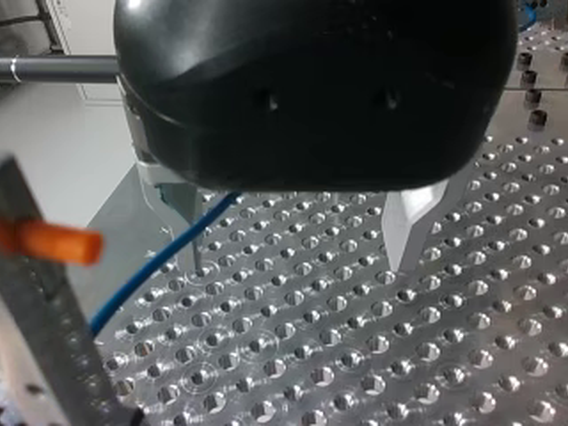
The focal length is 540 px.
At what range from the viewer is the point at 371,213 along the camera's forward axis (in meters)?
0.303

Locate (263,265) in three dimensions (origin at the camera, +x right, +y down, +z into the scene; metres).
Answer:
(-0.011, 0.027, 0.277)

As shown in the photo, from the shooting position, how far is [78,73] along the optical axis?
583 millimetres

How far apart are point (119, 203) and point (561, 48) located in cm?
35.8

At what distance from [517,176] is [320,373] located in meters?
0.172

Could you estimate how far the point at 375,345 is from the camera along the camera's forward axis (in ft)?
0.765

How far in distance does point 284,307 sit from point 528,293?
0.358 ft

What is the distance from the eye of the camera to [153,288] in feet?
0.880

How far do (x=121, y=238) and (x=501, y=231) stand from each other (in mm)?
202

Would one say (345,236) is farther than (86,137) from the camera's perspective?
No

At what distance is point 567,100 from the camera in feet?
1.236

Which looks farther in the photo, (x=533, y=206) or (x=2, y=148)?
(x=2, y=148)

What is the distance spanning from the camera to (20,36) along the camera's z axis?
2.086m

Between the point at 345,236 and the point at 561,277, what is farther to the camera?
the point at 345,236

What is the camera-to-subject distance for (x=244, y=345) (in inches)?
9.30

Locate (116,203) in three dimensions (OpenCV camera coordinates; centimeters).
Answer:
(-10.3, -0.6, 32.7)

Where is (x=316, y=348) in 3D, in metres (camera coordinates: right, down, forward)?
(0.014, 0.058, 0.232)

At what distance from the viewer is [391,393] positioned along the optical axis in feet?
0.698

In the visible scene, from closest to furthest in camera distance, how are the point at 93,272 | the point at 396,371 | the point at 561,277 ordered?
the point at 396,371
the point at 561,277
the point at 93,272

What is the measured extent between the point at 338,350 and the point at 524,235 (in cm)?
11.8

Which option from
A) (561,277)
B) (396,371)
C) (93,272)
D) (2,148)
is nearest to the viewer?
(396,371)

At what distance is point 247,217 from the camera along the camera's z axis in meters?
0.308

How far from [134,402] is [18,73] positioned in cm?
50.6
